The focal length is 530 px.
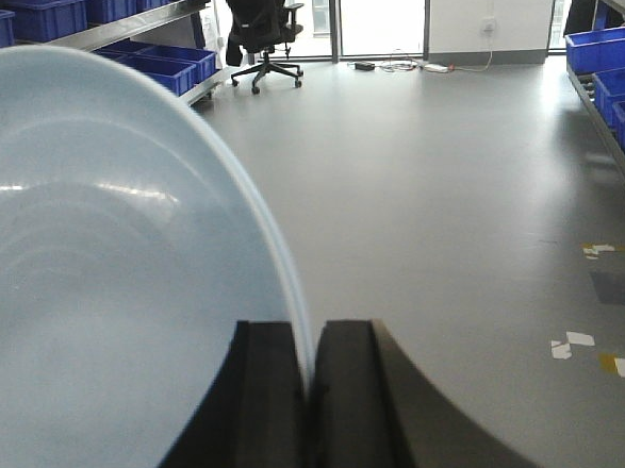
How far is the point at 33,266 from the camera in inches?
6.48

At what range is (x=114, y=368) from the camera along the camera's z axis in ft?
0.51

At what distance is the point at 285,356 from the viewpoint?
0.328ft

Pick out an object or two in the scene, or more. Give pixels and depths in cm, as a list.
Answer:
- plate (104, 276): 15.8 cm

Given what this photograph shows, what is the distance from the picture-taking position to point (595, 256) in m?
1.84

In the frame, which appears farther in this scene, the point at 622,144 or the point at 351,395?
the point at 622,144

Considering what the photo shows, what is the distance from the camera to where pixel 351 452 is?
0.08 metres

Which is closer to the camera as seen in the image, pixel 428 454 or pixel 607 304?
pixel 428 454

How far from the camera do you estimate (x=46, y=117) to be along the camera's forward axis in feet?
0.51

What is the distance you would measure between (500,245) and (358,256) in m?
0.52

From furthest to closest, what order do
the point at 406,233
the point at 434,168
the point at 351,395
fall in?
the point at 434,168 → the point at 406,233 → the point at 351,395

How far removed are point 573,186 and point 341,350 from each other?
8.063ft

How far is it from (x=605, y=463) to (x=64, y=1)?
248.6 centimetres

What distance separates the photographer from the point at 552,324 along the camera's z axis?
61.78 inches

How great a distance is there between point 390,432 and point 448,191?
235.0cm

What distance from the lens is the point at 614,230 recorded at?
197.4 cm

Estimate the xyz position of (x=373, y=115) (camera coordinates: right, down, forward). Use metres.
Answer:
(0.384, -0.756, 3.349)

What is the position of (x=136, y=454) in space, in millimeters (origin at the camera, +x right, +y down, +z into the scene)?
(-49, 61, 150)
